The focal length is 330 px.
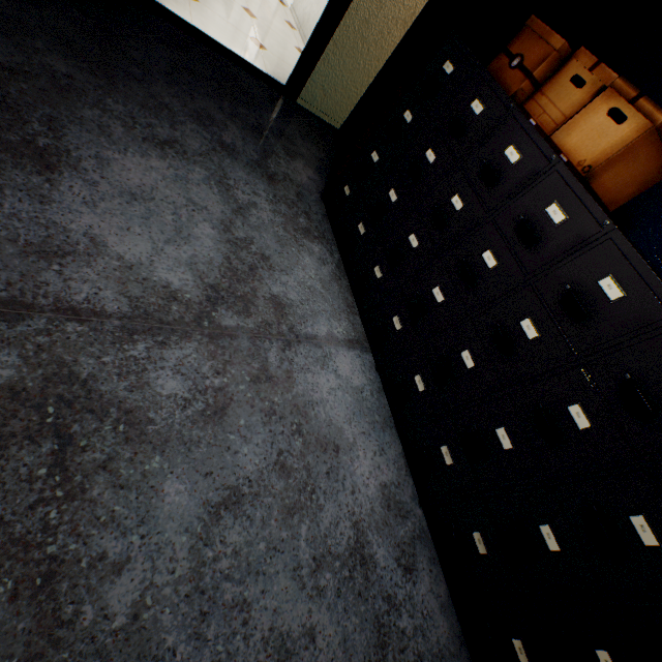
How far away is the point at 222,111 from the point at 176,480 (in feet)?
8.60

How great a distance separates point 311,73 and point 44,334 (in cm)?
346

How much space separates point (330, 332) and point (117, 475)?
1.27 metres

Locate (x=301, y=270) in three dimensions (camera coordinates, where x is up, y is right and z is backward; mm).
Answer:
(395, -193, -2162)

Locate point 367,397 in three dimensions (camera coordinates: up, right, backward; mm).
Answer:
(-393, 216, -1950)

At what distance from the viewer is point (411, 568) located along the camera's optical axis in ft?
5.12

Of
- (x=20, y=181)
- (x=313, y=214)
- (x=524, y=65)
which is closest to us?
(x=20, y=181)

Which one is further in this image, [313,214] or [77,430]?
[313,214]

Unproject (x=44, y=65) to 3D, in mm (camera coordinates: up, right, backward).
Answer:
(1375, -1483, -1716)

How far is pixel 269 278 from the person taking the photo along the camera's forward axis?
1.94 m

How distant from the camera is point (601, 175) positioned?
1.40m

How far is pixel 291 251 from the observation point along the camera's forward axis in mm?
2193

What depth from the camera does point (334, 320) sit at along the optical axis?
2.12 m

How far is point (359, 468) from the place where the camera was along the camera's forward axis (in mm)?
1664

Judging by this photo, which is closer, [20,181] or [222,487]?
[222,487]

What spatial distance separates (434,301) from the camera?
185 cm

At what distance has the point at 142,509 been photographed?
3.50 ft

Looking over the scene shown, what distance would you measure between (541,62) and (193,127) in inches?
80.1

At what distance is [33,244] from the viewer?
4.13ft

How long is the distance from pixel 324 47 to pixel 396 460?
3642mm

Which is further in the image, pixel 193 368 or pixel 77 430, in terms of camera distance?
pixel 193 368

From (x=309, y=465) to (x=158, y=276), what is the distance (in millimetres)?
1104

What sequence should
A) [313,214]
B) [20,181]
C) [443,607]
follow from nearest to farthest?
[20,181] < [443,607] < [313,214]
